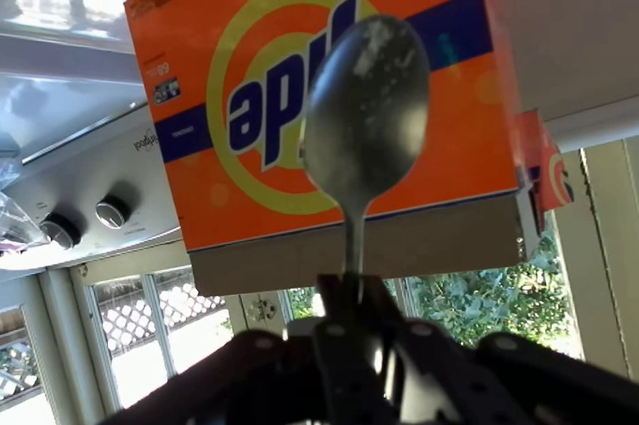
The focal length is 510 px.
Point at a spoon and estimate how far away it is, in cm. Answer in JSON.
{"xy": [363, 133], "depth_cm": 14.3}
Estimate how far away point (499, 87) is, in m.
0.24
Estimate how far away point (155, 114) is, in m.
0.36
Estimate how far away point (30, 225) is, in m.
0.86
